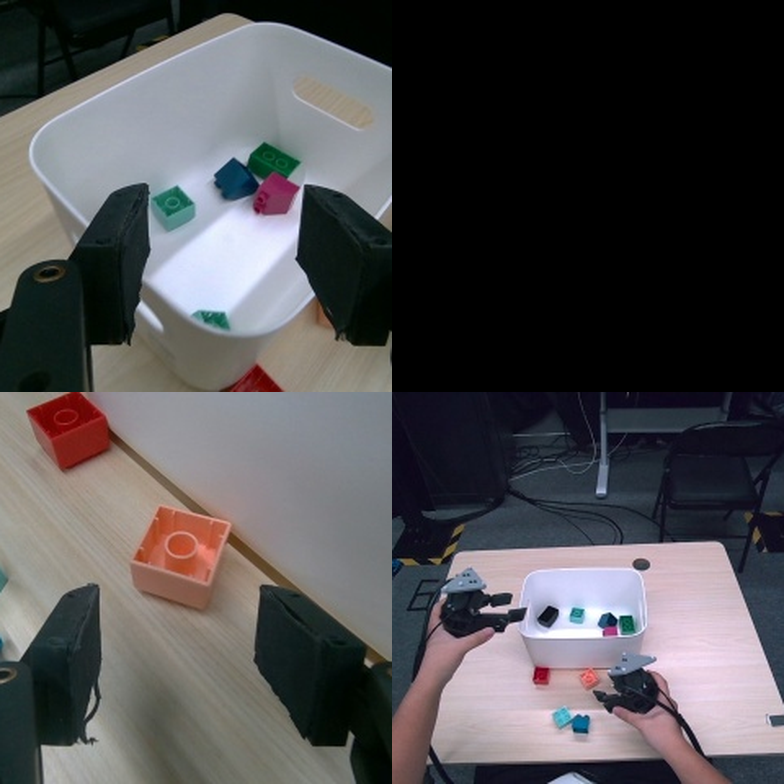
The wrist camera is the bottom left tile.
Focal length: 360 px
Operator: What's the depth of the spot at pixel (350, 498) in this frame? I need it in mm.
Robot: The spot at pixel (350, 498) is at a depth of 102 mm.
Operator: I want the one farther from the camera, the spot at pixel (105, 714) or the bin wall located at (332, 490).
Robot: Of the spot at pixel (105, 714) and the bin wall located at (332, 490), the one with the larger depth is the spot at pixel (105, 714).
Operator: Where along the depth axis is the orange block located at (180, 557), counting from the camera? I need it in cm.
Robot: From the lens, the orange block located at (180, 557) is about 13.6 cm away.
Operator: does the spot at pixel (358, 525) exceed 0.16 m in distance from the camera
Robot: no
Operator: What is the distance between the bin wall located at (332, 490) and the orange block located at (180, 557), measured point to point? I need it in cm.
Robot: The distance from the bin wall located at (332, 490) to the orange block located at (180, 557) is 5.6 cm.
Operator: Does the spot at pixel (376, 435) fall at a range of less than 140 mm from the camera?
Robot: yes
